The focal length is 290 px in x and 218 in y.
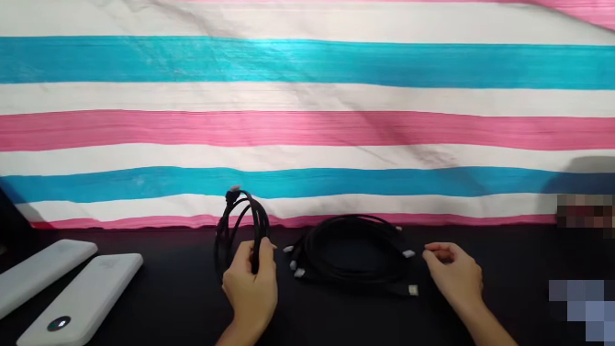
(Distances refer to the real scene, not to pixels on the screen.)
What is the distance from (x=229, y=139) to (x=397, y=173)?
0.290 m

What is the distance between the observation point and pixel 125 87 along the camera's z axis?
0.401 metres

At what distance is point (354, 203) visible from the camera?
1.781ft

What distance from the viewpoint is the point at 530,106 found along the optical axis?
0.391 meters

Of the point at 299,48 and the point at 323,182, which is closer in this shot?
the point at 299,48

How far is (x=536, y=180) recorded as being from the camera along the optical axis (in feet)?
1.658

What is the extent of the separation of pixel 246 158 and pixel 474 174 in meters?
0.393

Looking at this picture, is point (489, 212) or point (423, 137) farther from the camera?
point (489, 212)

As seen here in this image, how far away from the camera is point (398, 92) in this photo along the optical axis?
401 millimetres

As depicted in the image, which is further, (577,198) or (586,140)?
(577,198)

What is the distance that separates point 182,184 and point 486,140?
0.516 m

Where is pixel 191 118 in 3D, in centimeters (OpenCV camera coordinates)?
(-17.0, -10.8, 43.0)

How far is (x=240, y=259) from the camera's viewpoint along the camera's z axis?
365 mm

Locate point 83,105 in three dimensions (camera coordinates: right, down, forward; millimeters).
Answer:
(-319, -129, 421)

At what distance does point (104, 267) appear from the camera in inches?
18.06

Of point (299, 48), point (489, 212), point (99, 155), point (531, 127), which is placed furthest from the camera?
point (489, 212)

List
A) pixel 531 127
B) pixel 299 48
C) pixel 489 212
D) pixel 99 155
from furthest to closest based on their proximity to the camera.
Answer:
1. pixel 489 212
2. pixel 99 155
3. pixel 531 127
4. pixel 299 48

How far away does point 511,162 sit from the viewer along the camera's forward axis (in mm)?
474

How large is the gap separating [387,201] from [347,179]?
0.098 m

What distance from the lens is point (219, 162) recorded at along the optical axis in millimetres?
485

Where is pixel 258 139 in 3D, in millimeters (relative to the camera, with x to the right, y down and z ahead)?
(-76, -71, 453)

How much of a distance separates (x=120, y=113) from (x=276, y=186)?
0.280 m

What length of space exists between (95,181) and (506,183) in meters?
0.716
